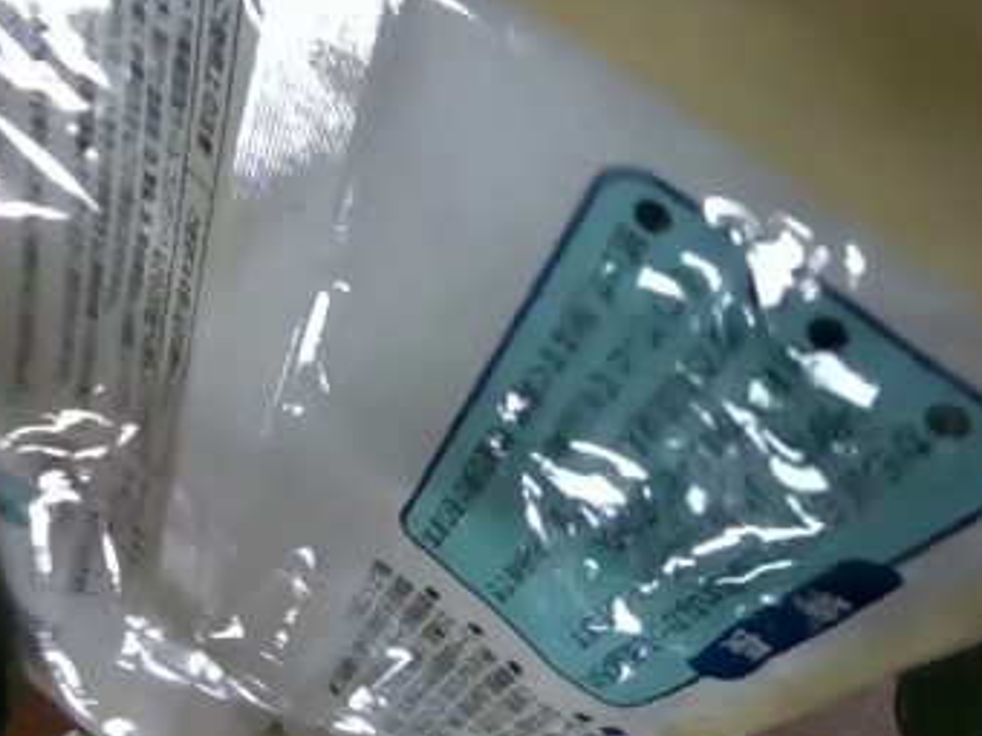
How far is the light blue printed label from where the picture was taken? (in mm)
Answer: ~72 millimeters
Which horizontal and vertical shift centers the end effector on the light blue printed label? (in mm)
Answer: right: 20 millimeters, up: 31 millimeters
